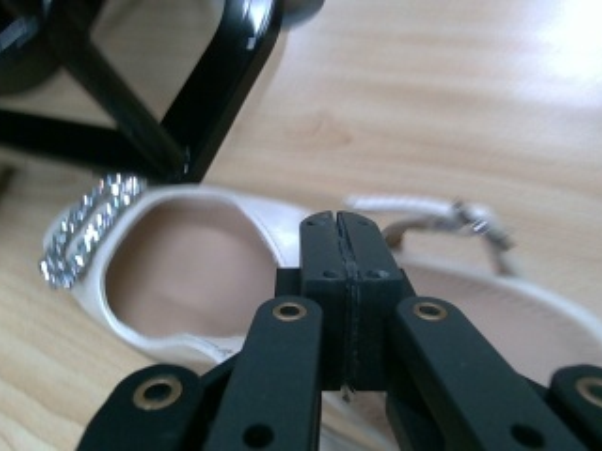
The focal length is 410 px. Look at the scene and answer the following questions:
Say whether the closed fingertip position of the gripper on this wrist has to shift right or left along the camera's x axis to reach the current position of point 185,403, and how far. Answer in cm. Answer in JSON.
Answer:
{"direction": "left", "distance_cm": 2.5}

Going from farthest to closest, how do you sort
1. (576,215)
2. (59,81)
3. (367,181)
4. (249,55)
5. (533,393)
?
(59,81) > (249,55) > (367,181) > (576,215) > (533,393)

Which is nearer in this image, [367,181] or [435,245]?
[435,245]

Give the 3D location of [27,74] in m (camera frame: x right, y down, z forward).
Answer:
(-0.101, -0.056, 0.150)

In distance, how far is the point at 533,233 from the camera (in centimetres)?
16.6

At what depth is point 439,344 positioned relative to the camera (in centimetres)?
6.3

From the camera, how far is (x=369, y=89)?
0.736ft

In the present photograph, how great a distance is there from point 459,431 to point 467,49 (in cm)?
21.8

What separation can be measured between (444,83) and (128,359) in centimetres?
20.9

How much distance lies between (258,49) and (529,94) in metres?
0.154

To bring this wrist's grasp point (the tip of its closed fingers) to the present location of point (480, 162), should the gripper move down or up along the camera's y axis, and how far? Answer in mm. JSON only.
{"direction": "up", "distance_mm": 35}

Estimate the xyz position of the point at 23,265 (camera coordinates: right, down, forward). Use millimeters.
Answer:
(-162, 24, 238)

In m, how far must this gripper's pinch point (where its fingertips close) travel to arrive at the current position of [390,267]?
0.031

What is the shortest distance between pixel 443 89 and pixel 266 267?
12.9 cm

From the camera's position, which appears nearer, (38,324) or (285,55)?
(38,324)

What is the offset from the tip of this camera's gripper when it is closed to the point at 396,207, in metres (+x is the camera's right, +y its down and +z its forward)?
(0.033, -0.014, 0.069)

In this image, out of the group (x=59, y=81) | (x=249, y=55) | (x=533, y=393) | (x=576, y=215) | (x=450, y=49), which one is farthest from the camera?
(x=59, y=81)

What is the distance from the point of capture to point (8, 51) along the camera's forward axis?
144mm

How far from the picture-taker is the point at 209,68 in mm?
254

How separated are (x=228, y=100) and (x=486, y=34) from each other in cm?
14.7

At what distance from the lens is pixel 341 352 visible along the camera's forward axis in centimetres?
8.1

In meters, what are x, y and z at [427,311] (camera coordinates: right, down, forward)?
(0.023, 0.015, 0.074)

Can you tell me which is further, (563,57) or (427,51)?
(427,51)

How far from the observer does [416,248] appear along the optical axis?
0.176 meters

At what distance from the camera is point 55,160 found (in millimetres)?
265

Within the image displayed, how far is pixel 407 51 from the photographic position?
22.9 cm
